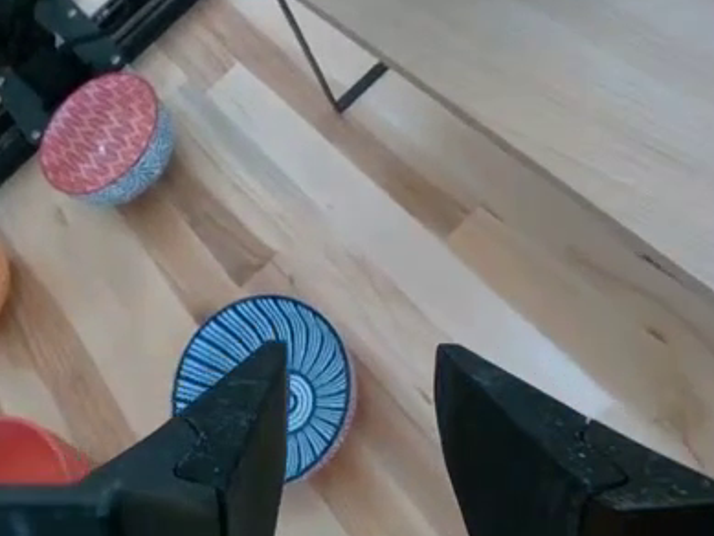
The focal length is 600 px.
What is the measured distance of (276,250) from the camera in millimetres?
458

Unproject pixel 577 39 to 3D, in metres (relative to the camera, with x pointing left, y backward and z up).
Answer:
(-0.098, -0.274, 0.103)

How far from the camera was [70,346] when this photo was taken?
477 mm

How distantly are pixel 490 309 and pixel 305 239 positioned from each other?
0.148m

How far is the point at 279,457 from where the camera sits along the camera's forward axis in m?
0.093

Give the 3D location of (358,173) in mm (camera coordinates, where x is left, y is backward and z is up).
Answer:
(0, -464, 73)

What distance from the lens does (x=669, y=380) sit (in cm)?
35.3

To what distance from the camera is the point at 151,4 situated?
1.922 feet

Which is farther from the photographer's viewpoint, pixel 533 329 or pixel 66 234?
pixel 66 234

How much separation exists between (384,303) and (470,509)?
1.082 feet

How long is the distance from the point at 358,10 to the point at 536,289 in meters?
0.204

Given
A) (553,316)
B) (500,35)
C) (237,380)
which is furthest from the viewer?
(553,316)

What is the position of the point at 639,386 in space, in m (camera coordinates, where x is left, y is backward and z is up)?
(-0.162, -0.355, -0.068)

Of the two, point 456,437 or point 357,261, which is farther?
point 357,261

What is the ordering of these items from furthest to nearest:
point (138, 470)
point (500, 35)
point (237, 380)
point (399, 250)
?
point (399, 250) > point (500, 35) > point (237, 380) > point (138, 470)

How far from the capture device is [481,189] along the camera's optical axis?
1.413 feet

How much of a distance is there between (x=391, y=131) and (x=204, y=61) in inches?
8.33

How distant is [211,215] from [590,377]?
1.005 ft

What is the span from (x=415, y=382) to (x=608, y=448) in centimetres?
32.8

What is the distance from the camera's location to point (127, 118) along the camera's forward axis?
0.481 metres

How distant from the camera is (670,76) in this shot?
0.837ft

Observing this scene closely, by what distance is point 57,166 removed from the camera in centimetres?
48.4

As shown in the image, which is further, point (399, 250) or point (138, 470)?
point (399, 250)
